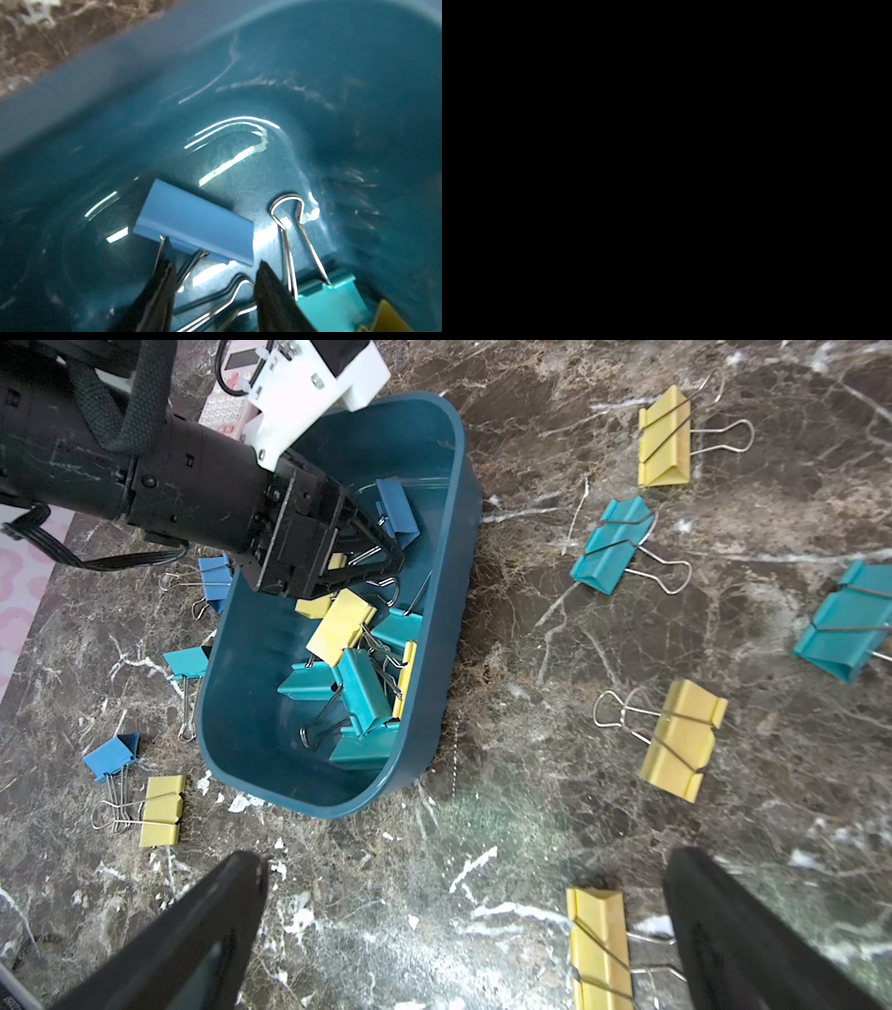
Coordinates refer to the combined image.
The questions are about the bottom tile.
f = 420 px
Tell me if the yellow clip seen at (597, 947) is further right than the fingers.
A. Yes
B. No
A. Yes
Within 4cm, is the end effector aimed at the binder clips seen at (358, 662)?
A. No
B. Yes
A. No
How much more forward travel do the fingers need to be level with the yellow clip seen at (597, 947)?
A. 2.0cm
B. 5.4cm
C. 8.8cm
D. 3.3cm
B. 5.4cm
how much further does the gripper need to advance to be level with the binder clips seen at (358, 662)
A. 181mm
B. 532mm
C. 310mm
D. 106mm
A. 181mm
